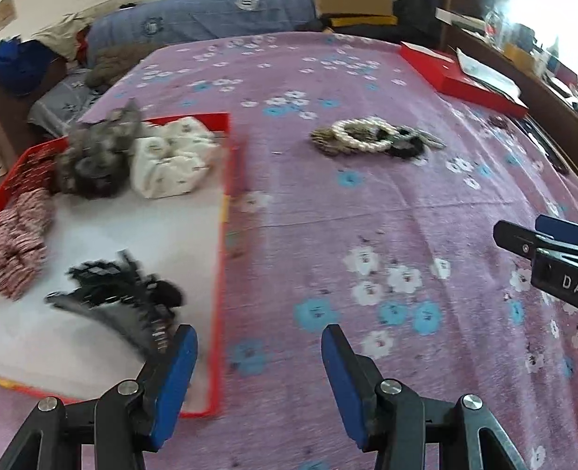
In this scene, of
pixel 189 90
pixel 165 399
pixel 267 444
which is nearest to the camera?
pixel 165 399

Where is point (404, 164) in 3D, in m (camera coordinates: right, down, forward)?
(0.117, -0.072, 0.269)

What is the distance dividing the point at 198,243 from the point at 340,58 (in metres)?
0.49

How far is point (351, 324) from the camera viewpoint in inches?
6.56

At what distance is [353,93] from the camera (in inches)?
14.61

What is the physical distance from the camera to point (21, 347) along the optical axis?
0.408 ft

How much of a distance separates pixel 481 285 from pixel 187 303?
0.22 m

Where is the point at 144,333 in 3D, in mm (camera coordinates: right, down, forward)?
(-72, 49, 125)

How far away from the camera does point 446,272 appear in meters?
0.19

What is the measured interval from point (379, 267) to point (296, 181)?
10.1cm

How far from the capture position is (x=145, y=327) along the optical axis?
0.414ft

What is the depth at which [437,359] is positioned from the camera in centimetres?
15.2

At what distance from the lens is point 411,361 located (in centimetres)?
15.2

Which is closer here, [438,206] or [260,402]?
[260,402]

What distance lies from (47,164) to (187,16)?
1573mm

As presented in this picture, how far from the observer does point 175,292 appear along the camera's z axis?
0.14m

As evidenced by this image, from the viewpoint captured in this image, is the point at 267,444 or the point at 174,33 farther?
the point at 174,33

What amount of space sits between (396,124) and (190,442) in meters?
0.37

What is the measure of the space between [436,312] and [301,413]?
110mm

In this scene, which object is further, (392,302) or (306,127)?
(306,127)

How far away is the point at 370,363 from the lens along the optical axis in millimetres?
83

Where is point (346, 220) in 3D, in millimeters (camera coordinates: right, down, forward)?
(45, -12, 219)

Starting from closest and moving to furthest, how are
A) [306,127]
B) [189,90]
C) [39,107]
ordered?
[306,127], [189,90], [39,107]
